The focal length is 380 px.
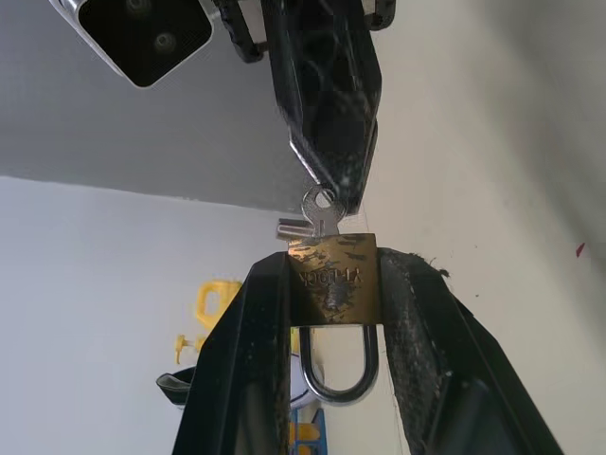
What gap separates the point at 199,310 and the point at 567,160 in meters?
0.606

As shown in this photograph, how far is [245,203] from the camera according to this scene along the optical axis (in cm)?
88.6

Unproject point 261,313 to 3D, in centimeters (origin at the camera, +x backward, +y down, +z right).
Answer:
(-6.9, 1.6, -0.8)

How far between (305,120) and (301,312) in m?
0.046

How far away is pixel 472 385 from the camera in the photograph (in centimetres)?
5.7

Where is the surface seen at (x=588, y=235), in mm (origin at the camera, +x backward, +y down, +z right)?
(-158, 3, 122)

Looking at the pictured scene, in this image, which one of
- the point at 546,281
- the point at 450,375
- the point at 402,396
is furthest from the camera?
the point at 546,281

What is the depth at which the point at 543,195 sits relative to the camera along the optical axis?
0.184 metres

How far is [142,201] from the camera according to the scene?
85.4cm

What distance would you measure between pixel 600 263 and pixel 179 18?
19.1 centimetres

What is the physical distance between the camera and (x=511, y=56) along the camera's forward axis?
217 millimetres

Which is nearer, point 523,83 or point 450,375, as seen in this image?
point 450,375

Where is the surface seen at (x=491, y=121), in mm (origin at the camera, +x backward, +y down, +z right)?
(-232, -67, 118)

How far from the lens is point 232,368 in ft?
0.199

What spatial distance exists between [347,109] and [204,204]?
823mm

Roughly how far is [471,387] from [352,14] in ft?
0.275

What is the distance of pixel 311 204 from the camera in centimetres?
10.4

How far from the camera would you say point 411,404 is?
7.3cm

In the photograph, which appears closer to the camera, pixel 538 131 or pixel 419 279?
pixel 419 279

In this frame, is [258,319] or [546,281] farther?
[546,281]

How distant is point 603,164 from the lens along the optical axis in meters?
0.154

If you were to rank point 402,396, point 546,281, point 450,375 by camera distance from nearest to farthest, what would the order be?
point 450,375 → point 402,396 → point 546,281

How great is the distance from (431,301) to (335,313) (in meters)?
0.028
